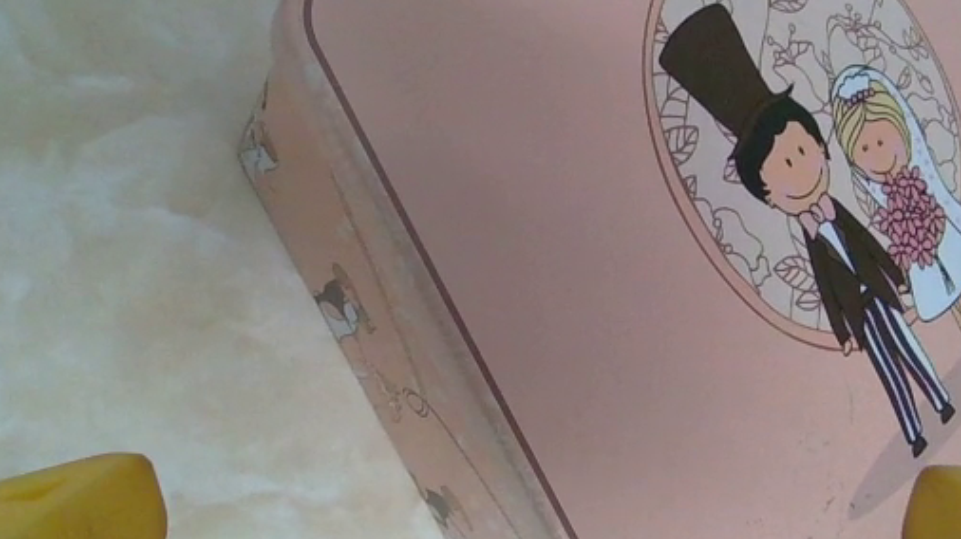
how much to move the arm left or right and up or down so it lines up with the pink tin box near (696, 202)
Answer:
The move is 4 centimeters to the right and 0 centimeters up.
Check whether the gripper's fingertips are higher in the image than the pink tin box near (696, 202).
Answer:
No.
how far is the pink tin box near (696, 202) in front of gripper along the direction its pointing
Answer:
Estimated 8 centimeters.
